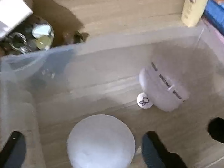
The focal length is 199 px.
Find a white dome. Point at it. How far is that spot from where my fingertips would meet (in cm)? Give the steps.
Where the fingertips would meet: at (84, 135), depth ~ 13.1 cm
White dome: at (100, 147), depth ~ 17.0 cm
Ahead = object depth - fingertip depth = 17.0 - 13.1 = 3.9 cm
Right of the fingertips ~ 1.5 cm
Down from the fingertips ~ 2.2 cm
Straight-line distance = sqrt(ahead**2 + right**2 + down**2) = sqrt(3.9**2 + 1.5**2 + 2.2**2) = 4.7 cm
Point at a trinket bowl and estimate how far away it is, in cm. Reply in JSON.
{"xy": [23, 42], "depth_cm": 21.5}
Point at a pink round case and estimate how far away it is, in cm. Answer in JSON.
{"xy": [165, 84], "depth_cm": 18.7}
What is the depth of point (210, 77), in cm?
26.2
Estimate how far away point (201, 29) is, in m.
0.219
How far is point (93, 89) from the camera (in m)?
0.249
